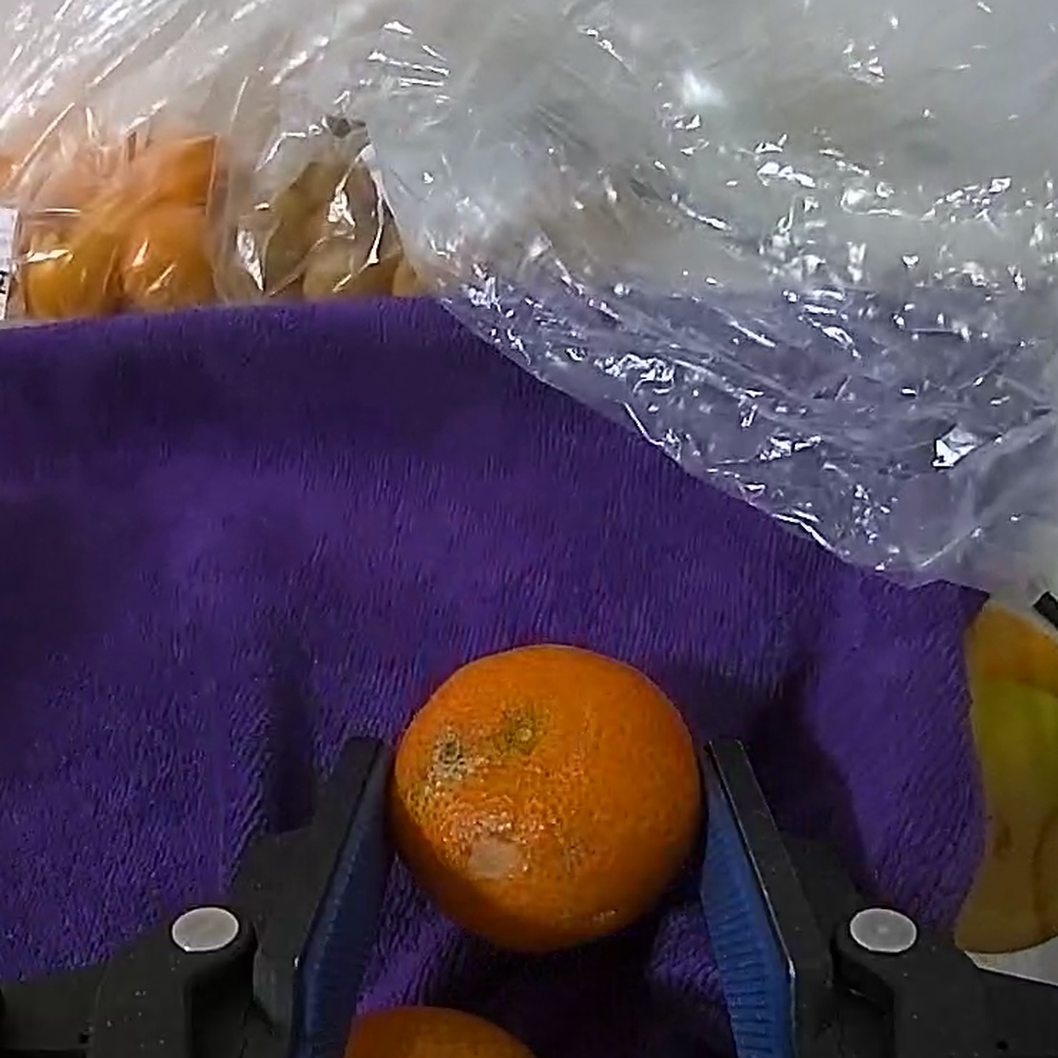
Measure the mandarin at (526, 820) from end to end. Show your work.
Real span ~ 3.9 cm
Opposite edges: (449, 917), (642, 675)
Span in the image = sqrt((642 - 449)**2 + (917 - 675)**2) = 310 px
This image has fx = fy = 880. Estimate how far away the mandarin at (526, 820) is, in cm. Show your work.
Depth = focal length * real span / span in the image = 880 * 3.9 / 310 = 11.1 cm
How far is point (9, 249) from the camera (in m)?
0.240
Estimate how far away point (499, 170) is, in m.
0.168
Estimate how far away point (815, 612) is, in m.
0.132
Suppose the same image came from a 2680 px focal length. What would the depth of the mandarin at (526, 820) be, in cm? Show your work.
Depth = focal length * real span / span in the image = 2680 * 3.9 / 310 = 33.7 cm
